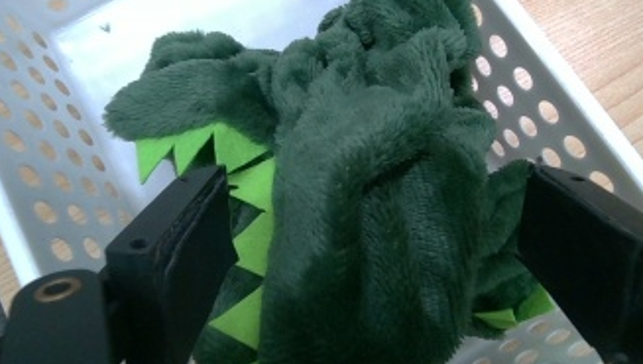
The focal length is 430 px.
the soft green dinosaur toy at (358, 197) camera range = 93 mm
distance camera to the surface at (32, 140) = 156 mm
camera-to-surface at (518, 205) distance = 137 mm
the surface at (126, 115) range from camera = 139 mm
